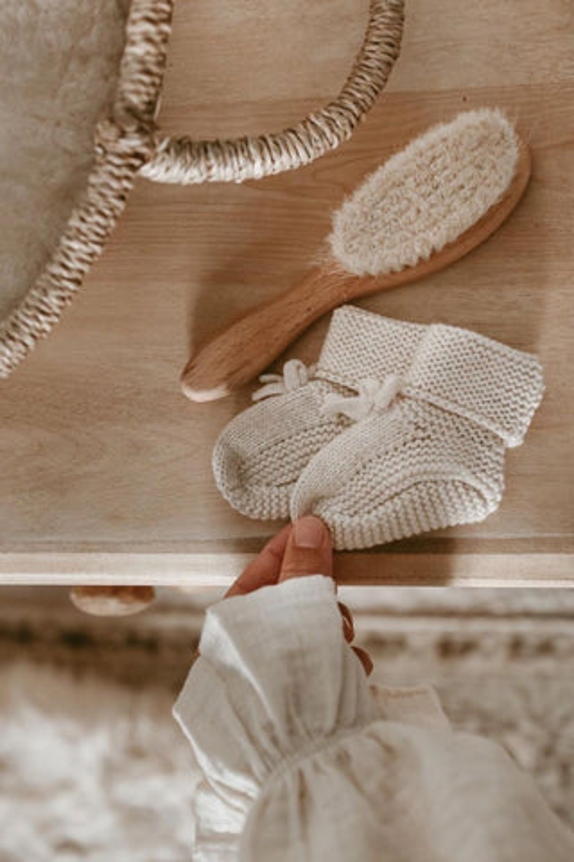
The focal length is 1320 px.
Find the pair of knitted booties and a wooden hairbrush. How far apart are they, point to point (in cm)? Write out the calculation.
Pair of knitted booties: pixel (382, 431), depth ≈ 43.8 cm
Wooden hairbrush: pixel (382, 241), depth ≈ 44.7 cm
Difference across the image ≈ 6.4 cm
Depth difference = 44.7 - 43.8 = 0.9 cm
Distance = √(difference across the image² + depth difference²) = √(6.4² + 0.9²) = 6.5 cm
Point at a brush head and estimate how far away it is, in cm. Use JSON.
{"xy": [426, 194], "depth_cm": 44.5}
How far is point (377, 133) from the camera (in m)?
0.463
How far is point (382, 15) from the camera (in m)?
0.412
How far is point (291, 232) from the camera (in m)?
0.463
